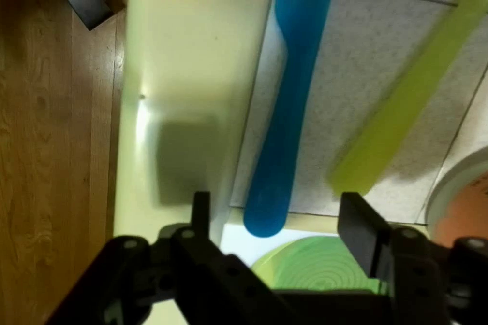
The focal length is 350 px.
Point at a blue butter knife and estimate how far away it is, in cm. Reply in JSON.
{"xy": [291, 106], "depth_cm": 16.0}
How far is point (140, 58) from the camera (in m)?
0.143
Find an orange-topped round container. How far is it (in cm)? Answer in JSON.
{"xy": [484, 207], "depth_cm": 15.9}
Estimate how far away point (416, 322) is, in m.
0.075
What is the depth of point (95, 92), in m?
1.021
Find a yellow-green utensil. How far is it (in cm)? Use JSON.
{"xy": [406, 111], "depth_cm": 16.9}
